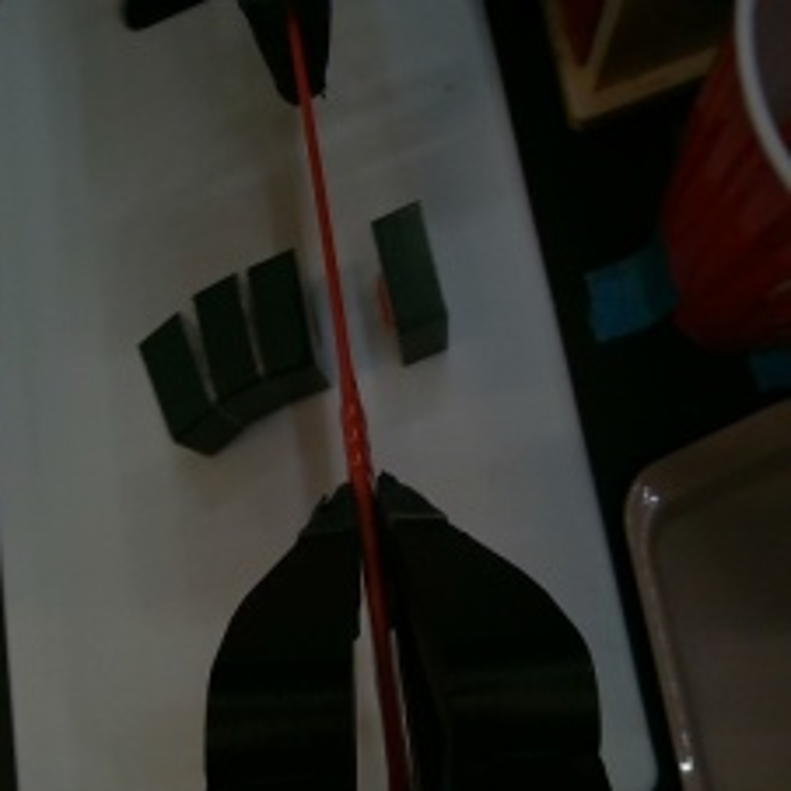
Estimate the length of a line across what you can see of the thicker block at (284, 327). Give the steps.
Physical size ≈ 1.9 cm
Edge pixels: (258, 334), (305, 322)
Size in the image = sqrt((305 - 258)^2 + (334 - 322)^2) = 49 px
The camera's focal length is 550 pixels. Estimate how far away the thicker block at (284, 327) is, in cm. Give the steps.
Distance from the camera = focal length * physical size / size in the image = 550 * 1.9 / 49 = 21.3 cm
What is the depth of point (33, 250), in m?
0.286
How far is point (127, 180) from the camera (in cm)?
28.2
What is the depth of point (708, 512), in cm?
21.8
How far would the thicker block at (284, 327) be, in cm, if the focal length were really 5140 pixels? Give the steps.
Distance from the camera = focal length * physical size / size in the image = 5140 * 1.9 / 49 = 199.3 cm
